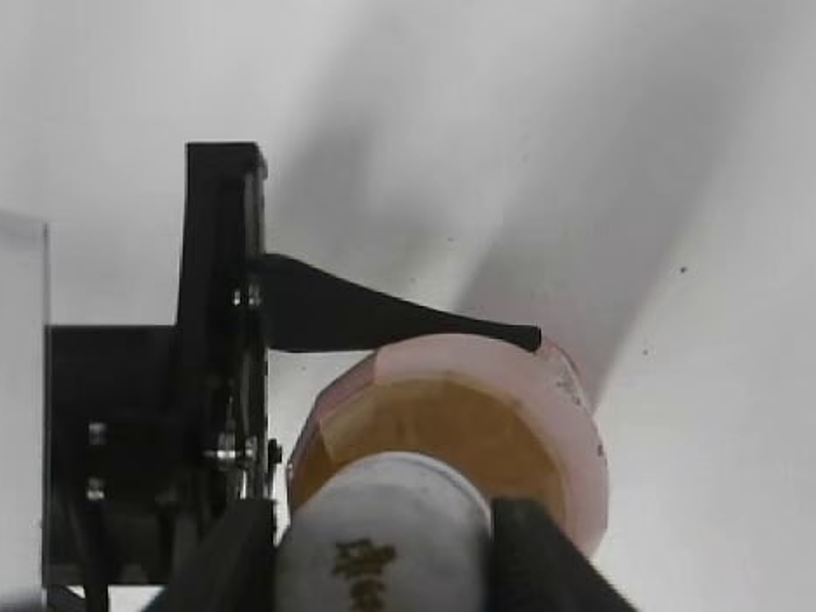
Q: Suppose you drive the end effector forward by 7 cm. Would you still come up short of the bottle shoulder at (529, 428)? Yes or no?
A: No
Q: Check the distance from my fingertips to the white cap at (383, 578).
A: 1.6 cm
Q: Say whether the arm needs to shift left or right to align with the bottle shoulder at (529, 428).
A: Right
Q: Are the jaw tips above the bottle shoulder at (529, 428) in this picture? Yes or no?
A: No
